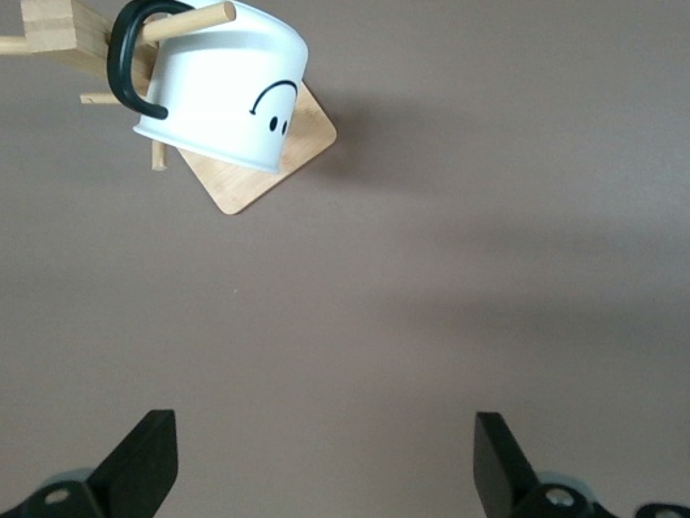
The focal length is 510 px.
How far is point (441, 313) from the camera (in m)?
0.589
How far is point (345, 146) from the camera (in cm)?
57.4
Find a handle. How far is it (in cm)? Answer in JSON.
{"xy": [140, 8], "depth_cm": 25.8}
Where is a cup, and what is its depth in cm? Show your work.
Location: (225, 80)
Opposite edges: (108, 49), (295, 97)
Size in the image = sqrt((295 - 108)^2 + (97 - 49)^2) = 193 px
True size: about 10.5 cm
Depth = focal length * true size / size in the image = 510 * 10.5 / 193 = 27.7 cm
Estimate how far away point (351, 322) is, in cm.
59.7
